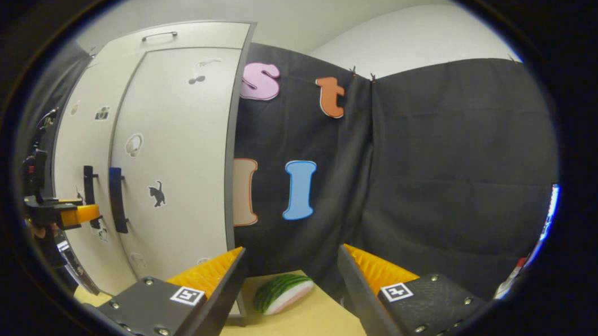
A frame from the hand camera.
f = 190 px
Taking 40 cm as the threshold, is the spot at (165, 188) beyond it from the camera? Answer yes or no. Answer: no
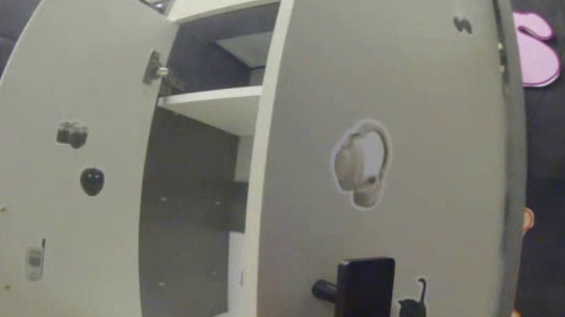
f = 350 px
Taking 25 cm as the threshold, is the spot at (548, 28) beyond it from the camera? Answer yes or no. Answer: yes
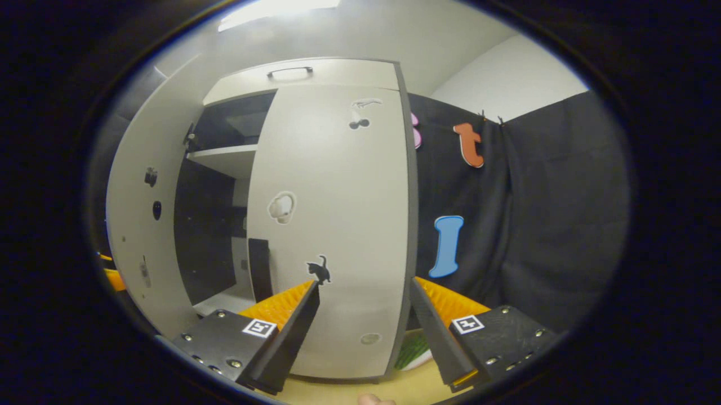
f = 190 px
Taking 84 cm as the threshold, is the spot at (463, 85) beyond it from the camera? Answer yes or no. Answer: yes
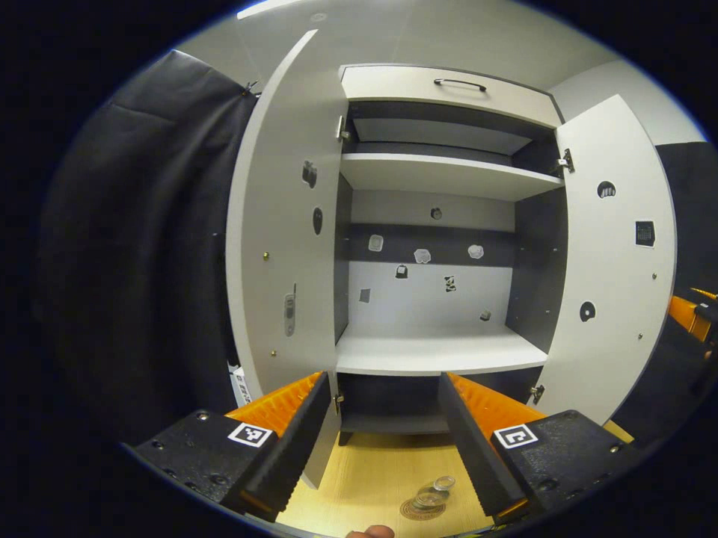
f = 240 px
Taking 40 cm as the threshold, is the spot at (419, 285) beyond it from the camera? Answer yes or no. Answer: yes
